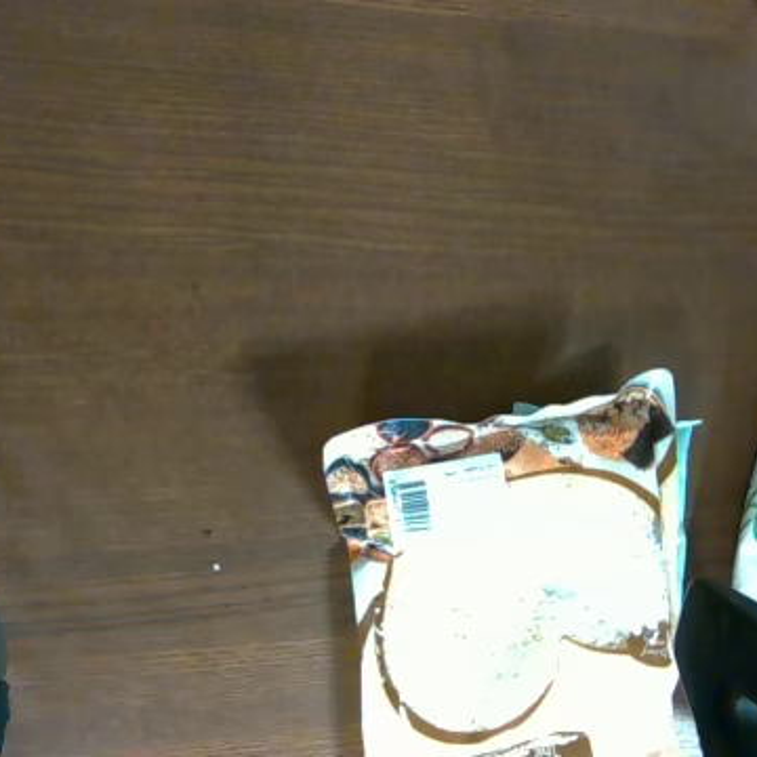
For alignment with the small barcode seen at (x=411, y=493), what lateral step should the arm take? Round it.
3 centimeters to the right, more or less.

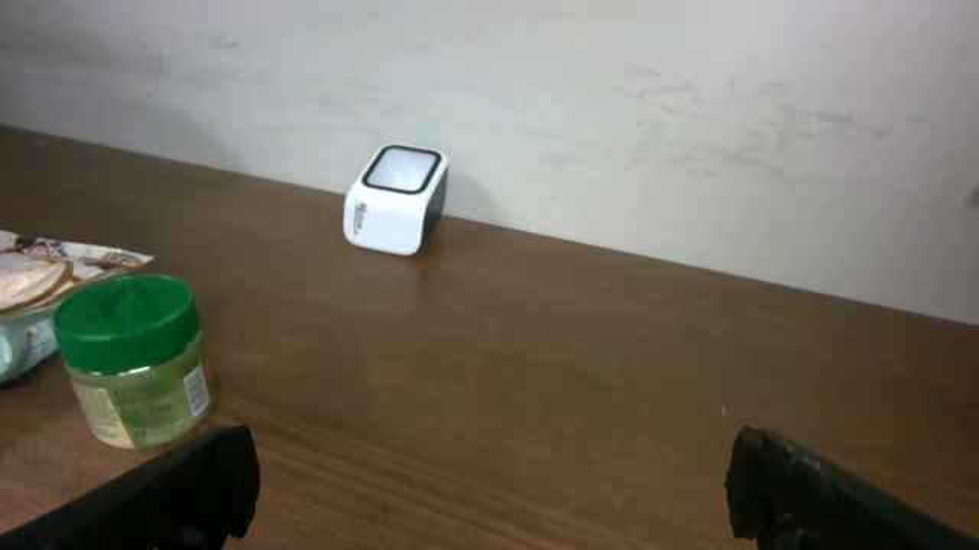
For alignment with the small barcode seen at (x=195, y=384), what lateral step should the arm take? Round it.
17 centimeters to the left, more or less.

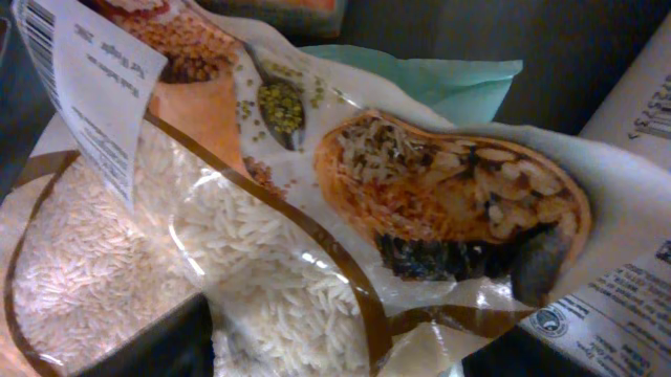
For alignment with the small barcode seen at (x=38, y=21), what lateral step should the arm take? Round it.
6 centimeters to the left, more or less.

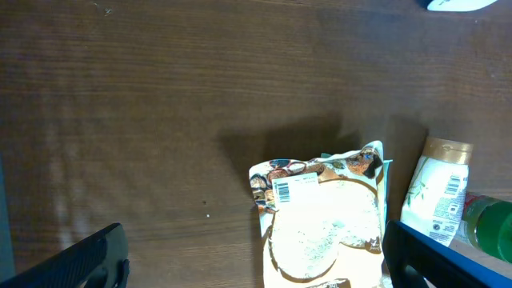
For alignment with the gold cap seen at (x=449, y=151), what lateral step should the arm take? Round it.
23 centimeters to the right, more or less.

